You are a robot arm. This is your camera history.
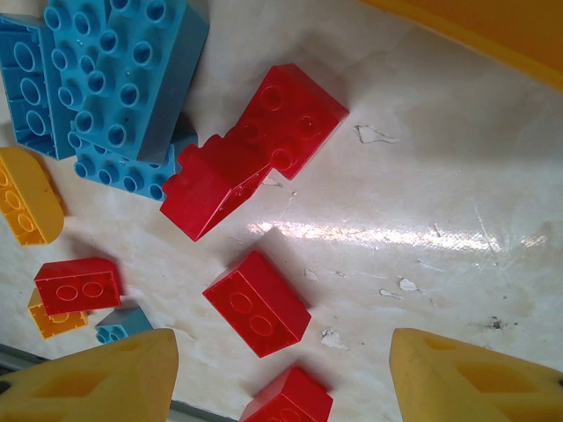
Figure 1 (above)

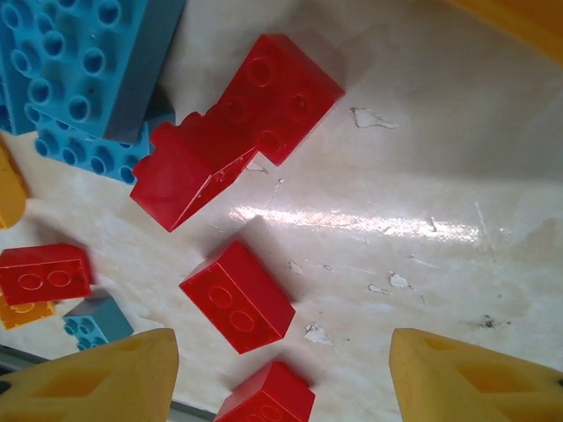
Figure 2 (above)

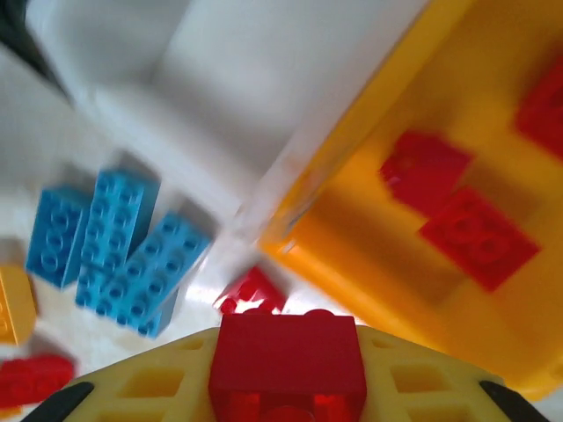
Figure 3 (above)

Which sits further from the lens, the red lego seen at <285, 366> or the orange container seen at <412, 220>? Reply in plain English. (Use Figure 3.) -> Farther: the orange container
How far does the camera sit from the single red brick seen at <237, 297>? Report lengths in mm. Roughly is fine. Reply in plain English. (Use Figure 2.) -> 160 millimeters from the camera.
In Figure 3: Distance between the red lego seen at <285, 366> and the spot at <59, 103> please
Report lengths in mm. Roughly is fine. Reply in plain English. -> About 240 millimeters, straight-line.
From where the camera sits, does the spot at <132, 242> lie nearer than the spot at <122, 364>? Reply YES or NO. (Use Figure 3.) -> NO.
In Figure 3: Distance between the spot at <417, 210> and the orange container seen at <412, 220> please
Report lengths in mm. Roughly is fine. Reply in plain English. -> Around 48 millimeters, point to point.
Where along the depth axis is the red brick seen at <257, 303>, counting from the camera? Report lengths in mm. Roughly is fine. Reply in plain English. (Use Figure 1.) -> 172 millimeters, roughly.
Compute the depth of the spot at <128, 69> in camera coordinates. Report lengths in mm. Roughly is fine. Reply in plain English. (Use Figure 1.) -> Around 134 millimeters.
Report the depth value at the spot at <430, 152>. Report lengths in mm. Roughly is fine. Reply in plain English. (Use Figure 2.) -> Its depth is about 124 millimeters.
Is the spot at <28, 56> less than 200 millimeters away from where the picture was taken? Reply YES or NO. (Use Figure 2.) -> YES.
